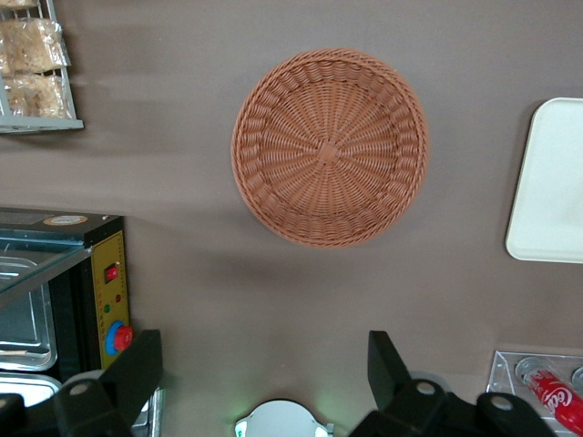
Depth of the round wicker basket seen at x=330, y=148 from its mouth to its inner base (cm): 4.9 cm
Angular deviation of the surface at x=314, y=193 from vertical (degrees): 88°
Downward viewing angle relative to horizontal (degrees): 76°
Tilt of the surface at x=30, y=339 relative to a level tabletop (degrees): 3°
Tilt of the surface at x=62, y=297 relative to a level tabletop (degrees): 14°
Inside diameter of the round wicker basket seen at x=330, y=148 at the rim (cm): 27.3 cm
